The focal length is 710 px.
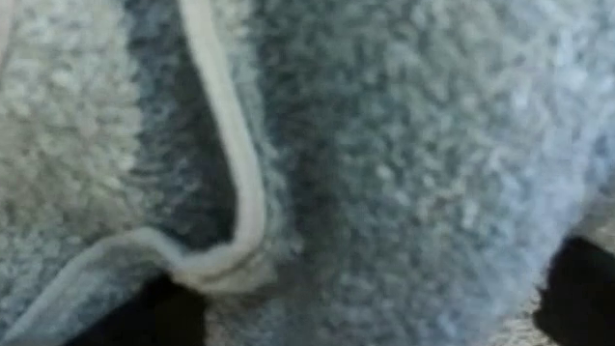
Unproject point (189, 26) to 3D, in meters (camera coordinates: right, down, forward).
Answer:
(-0.018, -0.023, 0.107)

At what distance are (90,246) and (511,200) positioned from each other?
7.3 cm

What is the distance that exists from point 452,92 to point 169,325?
62mm

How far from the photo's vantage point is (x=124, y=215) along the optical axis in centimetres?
12.4

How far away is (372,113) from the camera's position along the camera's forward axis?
0.11 metres

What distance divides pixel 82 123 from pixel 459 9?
0.194 feet

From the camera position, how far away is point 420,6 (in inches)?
4.08

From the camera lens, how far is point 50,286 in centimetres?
12.6

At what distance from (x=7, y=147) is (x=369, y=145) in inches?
2.28

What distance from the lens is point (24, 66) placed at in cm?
10.2

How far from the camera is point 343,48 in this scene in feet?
0.35

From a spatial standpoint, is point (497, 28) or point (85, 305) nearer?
point (497, 28)

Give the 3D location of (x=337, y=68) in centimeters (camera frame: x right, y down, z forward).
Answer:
(0.4, -1.6, 11.0)

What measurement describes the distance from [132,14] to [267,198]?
0.04m

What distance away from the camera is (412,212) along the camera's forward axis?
117 millimetres

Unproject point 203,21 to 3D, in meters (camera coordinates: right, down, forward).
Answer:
(-0.016, -0.023, 0.108)

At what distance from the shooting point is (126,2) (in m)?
0.10

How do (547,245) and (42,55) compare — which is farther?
(547,245)

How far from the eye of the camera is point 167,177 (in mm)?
121

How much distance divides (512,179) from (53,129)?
0.239 ft

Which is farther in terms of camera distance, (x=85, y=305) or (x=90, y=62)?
(x=85, y=305)
